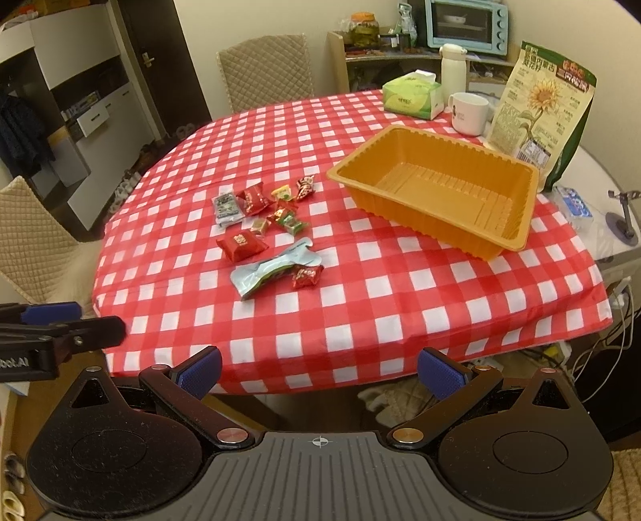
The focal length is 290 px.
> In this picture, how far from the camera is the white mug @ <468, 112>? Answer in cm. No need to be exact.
52 centimeters.
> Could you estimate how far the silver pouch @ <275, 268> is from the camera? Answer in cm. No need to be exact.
37 centimeters.
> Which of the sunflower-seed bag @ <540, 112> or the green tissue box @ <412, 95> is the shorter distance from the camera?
The sunflower-seed bag.
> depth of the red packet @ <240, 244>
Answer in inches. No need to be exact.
16 inches.
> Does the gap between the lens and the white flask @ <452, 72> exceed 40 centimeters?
Yes.
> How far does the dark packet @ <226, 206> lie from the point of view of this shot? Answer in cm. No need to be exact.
48 centimeters.
